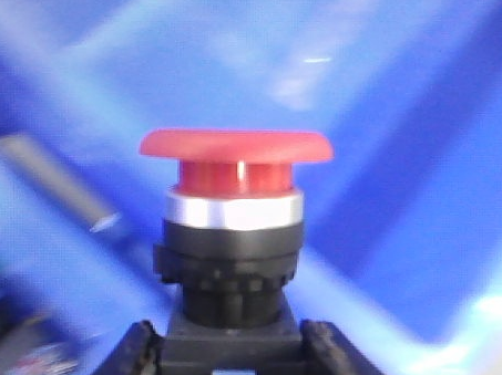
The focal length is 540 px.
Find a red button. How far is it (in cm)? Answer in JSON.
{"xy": [226, 164], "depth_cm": 9.8}
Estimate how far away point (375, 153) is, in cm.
41.3
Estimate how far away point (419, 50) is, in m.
0.446
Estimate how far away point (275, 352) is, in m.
0.102
